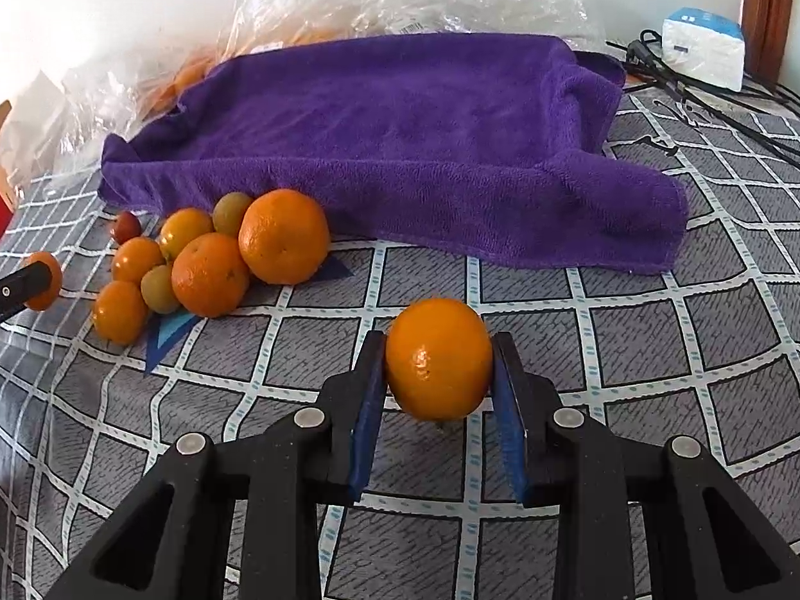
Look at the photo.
What would you say the width of the smaller orange is? Roughly is fine. Reply in plain English.
For the smaller orange, the width is 28 mm.
Which is closer: the smaller orange, the purple towel? Reply in plain English.
Of the smaller orange and the purple towel, the camera is closer to the smaller orange.
